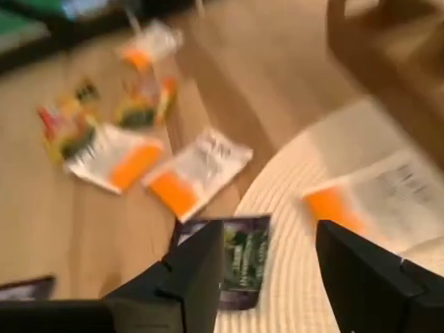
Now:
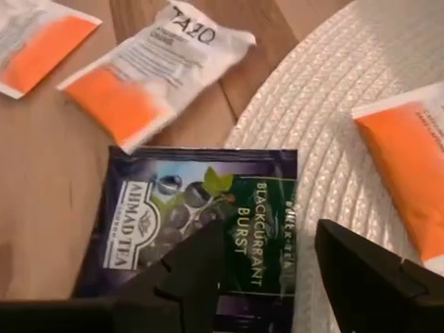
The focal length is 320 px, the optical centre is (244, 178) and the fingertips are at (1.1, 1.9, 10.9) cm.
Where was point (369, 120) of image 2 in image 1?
[312, 195]
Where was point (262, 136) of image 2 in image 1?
[254, 208]
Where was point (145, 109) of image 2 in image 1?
[192, 196]
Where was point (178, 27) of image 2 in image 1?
[209, 147]
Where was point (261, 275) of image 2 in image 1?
[245, 280]
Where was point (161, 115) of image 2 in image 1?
[201, 200]
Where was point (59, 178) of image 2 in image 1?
[145, 237]
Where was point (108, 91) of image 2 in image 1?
[171, 186]
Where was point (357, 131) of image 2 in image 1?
[305, 202]
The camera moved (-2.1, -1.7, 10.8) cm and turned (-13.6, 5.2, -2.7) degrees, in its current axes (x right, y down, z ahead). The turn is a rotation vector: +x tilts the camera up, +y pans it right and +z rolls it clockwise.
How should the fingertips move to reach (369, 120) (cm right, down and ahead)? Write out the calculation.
In image 1: (312, 195)
Lens distortion: small
Corrected for the turn = (312, 195) rotated by (13.6, -5.2, 2.7) degrees = (284, 121)
Parallax in x = 284 − 369 = -85 px
Pixels from centre = 284 − 244 = 40 px
Depth = (focal length × move right − pixels from centre × move ahead) ÷ parallax = (320 × (-2.1) − 40 × 10.8) ÷ (-85) = (-672 − 432) ÷ (-85) = -1104 ÷ (-85) = 13.0 cm
Right of the camera = (x − centre x) × depth ÷ focal length = (369 − 244) × 13.0 ÷ 320 = 5.1 cm
Down from the camera = (y − centre y) × depth ÷ focal length = (120 − 178) × 13.0 ÷ 320 = -2.4 cm
From the fingertips = (right, down, depth) − fingertips = (5.1, -2.4, 13.0) − (1.1, 1.9, 10.9) = (4.0, -4.3, 2.1) cm
Would the fingertips close on that exact spot? no
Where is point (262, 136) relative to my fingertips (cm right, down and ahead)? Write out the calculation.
In image 1: (254, 208)
Lens distortion: small
Corrected for the turn = (254, 208) rotated by (13.6, -5.2, 2.7) degrees = (225, 131)
Parallax in x = 225 − 262 = -37 px
Pixels from centre = 225 − 244 = -19 px
Depth = (focal length × move right − pixels from centre × move ahead) ÷ parallax = (320 × (-2.1) − (-19) × 10.8) ÷ (-37) = (-672 − (-205.2)) ÷ (-37) = -466.8 ÷ (-37) = 12.6 cm
Right of the camera = (x − centre x) × depth ÷ focal length = (262 − 244) × 12.6 ÷ 320 = 0.7 cm
Down from the camera = (y − centre y) × depth ÷ focal length = (136 − 178) × 12.6 ÷ 320 = -1.7 cm
From the fingertips = (right, down, depth) − fingertips = (0.7, -1.7, 12.6) − (1.1, 1.9, 10.9) = (-0.4, -3.6, 1.7) cm
Would the fingertips close on that exact spot? no
